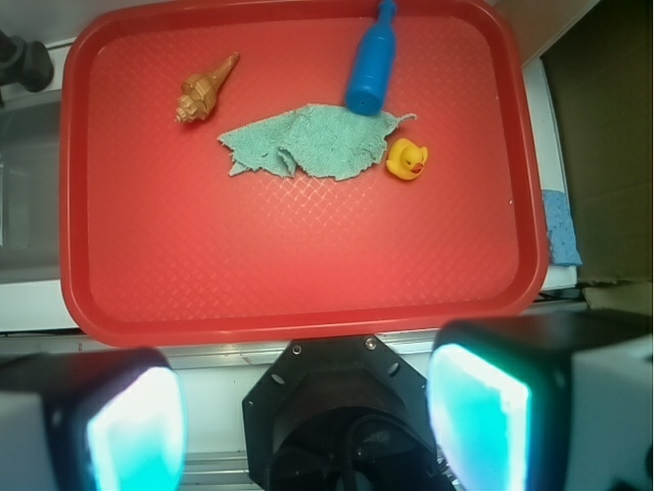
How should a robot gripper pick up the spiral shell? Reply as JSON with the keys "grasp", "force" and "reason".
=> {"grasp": "close the fingers across the thicker middle of the body", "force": "gentle", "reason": "the surface is bumpy and the narrow tip could be fragile"}
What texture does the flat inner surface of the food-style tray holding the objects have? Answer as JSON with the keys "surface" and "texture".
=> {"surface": "inner base of the tray", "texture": "a fine, repeating embossed crisscross pattern"}
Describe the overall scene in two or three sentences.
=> A red tray with rounded corners holds a handful of small items: a brownish-gold spiral shell, a blue bottle-shaped object, a piece of green cloth and a yellow rubber duck. Most of the items sit toward the far side of the tray, leaving the near side empty. Two dark gripper parts with brightly glowing pads are at the bottom of the view.
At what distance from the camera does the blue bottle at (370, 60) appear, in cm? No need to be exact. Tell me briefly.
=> In camera coordinates, the blue bottle at (370, 60) has a depth of 27 centimetres.
